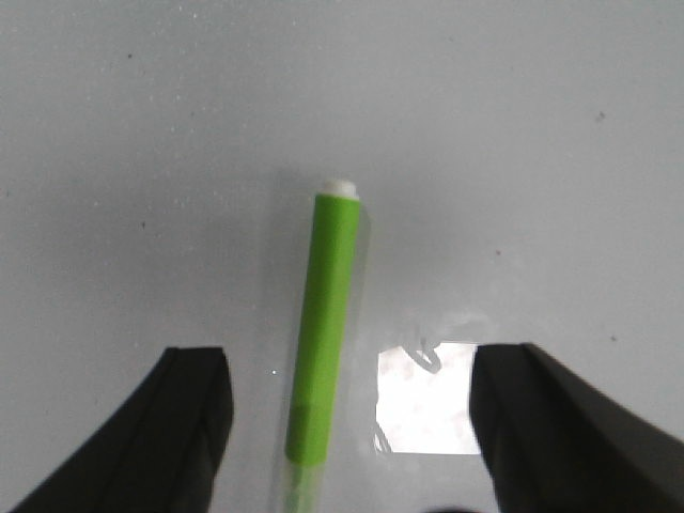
Query: Is the spot at (613, 83) out past 100 millimetres from the camera?
Result: Yep.
Query: What's the range from the camera to the green marker near (326, 342) in millimetres?
Result: 186
Query: the camera and the spot at (478, 190) less than 100 millimetres apart?
Result: Nope.
Query: If you measured straight from the spot at (618, 20) to the spot at (613, 83) with a ruler, what would you get in millimetres?
Result: 23
Query: The spot at (429, 171) is how far from the camera in millimetres?
Result: 198
Query: the depth at the spot at (294, 40) in millimetres?
Result: 195
Query: How far away from the viewer does the spot at (537, 247) sit in millimetres?
Result: 201
Query: I want to know how far the spot at (294, 40) is from the green marker near (326, 342). Use millimetres.
Result: 111
